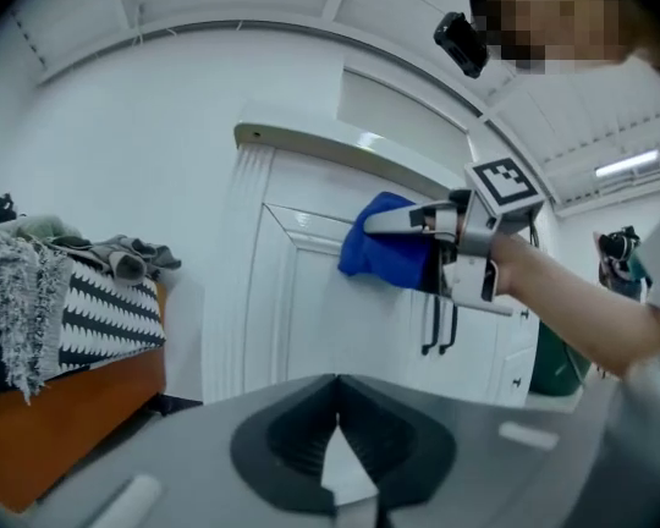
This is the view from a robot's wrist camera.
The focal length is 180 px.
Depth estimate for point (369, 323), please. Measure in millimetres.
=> around 243 millimetres
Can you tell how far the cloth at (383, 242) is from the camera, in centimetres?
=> around 20.9 centimetres
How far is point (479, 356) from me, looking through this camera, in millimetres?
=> around 306 millimetres
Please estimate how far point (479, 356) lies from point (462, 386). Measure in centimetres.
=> around 8.0 centimetres
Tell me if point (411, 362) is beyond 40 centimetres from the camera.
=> no
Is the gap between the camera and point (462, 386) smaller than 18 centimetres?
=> no
